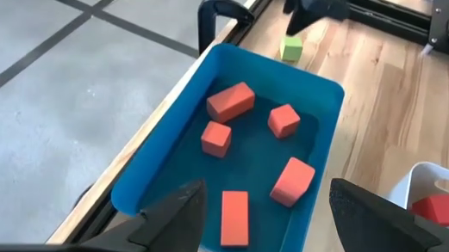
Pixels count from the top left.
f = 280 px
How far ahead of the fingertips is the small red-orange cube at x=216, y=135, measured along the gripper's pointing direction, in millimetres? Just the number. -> 228
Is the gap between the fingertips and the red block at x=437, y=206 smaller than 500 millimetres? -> yes
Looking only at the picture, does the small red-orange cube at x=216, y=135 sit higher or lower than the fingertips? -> higher
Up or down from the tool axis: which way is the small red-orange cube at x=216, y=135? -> down
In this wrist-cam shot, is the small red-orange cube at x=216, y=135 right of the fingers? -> no
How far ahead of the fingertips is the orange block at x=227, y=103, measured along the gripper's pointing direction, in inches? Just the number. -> 10.5
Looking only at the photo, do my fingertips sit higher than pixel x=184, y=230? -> yes
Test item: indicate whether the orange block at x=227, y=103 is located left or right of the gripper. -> left
